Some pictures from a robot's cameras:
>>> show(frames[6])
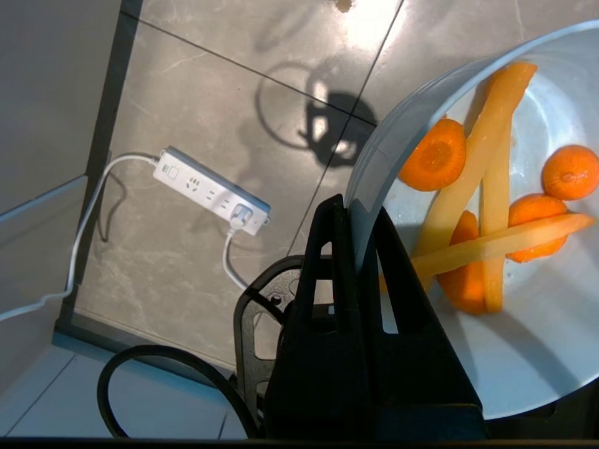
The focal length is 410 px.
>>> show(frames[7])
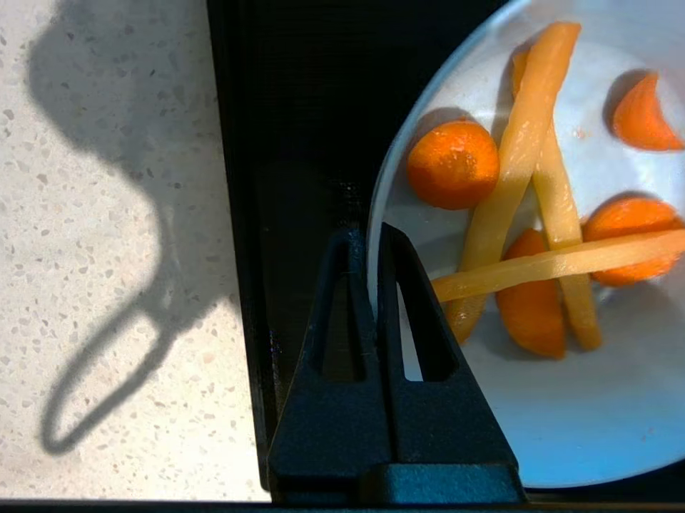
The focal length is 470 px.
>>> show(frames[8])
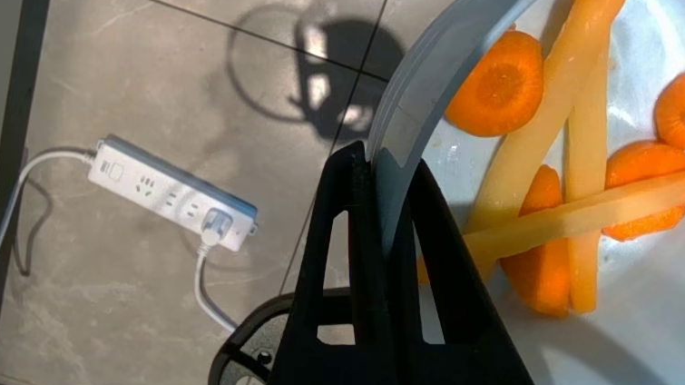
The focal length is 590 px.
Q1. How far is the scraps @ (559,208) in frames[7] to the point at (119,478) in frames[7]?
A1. 221 millimetres

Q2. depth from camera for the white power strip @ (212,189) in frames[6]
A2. 727 millimetres

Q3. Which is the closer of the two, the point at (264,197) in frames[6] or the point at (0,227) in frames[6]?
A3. The point at (0,227) in frames[6]

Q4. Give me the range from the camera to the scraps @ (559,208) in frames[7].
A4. 135 millimetres

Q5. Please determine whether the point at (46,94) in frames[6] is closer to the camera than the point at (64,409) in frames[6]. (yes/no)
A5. Yes

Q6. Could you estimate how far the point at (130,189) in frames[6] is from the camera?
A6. 773 millimetres

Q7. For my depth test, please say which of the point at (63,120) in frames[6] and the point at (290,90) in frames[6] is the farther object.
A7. The point at (290,90) in frames[6]

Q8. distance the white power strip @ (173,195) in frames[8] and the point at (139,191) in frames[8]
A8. 42 millimetres

